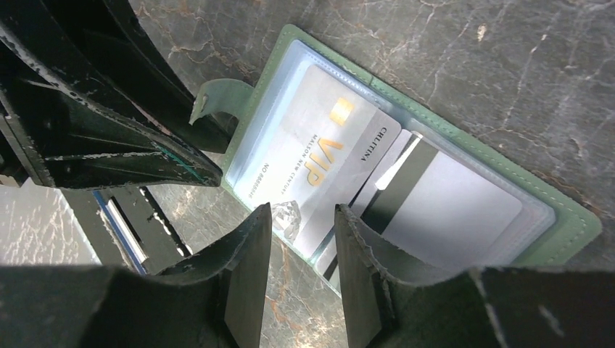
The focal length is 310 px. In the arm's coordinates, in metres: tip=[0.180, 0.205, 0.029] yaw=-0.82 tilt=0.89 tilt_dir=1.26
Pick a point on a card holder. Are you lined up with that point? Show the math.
Card holder: at (227, 96)
Going straight down, the gripper lands at: (314, 205)
Error right in the image ≈ -0.054 m
Error up in the image ≈ 0.058 m
Image right, in the arm's axes = (cos(yaw), sin(yaw)) = (cos(-0.82), sin(-0.82)) = (0.682, -0.731)
Image up, in the arm's axes = (-sin(yaw), cos(yaw)) = (0.731, 0.682)
Move = error right × image right + error up × image up = -0.054 × (0.682, -0.731) + 0.058 × (0.731, 0.682) = (0.006, 0.079) m
Target = tip + move = (0.180, 0.205) + (0.006, 0.079) = (0.186, 0.284) m
Length of the move = √(0.006² + 0.079²) = 0.079 m
Lined up (within 0.02 m)? 0.079 ≥ 0.02, so no
